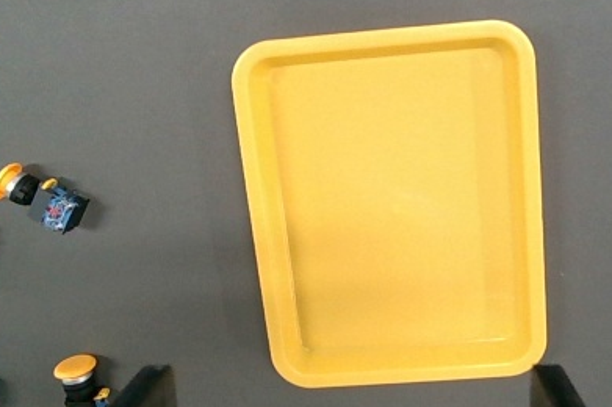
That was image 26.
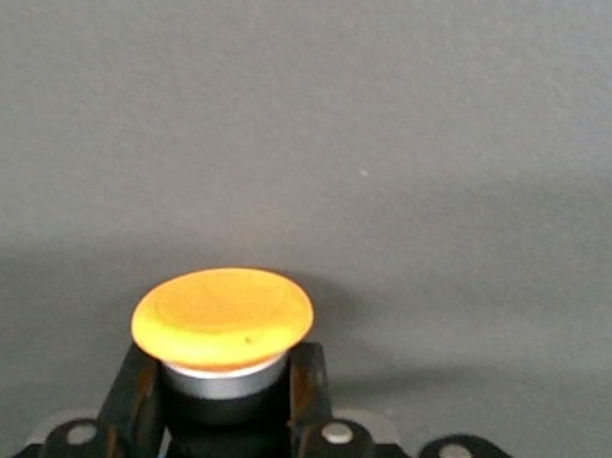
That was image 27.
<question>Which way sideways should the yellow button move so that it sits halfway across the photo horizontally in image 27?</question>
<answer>right</answer>
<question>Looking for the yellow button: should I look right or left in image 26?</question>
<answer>left</answer>
